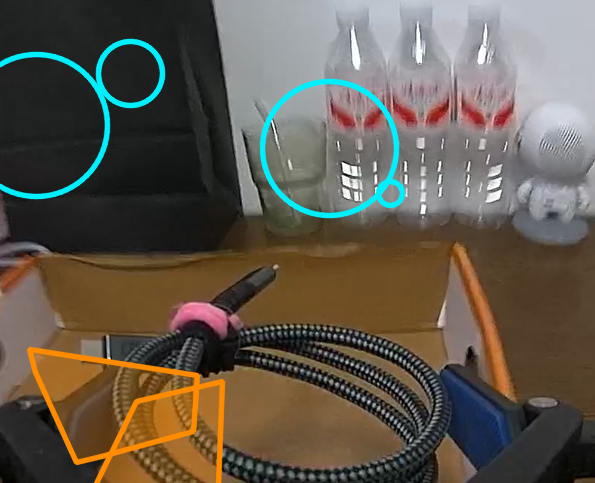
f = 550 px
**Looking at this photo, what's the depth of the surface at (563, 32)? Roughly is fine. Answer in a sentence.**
From the lens, the surface at (563, 32) is about 0.47 metres away.

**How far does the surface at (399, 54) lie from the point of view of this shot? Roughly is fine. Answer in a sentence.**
The surface at (399, 54) sits 0.50 metres from the camera.

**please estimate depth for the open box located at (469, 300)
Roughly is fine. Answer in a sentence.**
The range from the camera to the open box located at (469, 300) is 0.31 metres.

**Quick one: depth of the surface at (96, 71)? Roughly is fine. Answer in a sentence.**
The range from the camera to the surface at (96, 71) is 0.48 metres.

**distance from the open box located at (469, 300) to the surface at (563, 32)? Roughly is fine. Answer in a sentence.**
Going straight from the open box located at (469, 300) to the surface at (563, 32) covers 0.34 metres.

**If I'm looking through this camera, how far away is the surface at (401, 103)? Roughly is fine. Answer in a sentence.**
The depth of the surface at (401, 103) is 0.50 metres.

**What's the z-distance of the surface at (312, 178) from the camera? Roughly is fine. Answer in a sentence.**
From the viewpoint of this photo, the surface at (312, 178) is 0.56 metres away.

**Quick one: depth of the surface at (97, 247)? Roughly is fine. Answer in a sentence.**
In this image, the depth of the surface at (97, 247) is roughly 0.55 metres.

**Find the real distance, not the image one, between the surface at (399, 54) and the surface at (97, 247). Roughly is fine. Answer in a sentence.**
The distance of the surface at (399, 54) from the surface at (97, 247) is about 0.36 metres.

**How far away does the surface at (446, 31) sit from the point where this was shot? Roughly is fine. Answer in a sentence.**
The surface at (446, 31) has a depth from the camera of 0.50 metres.

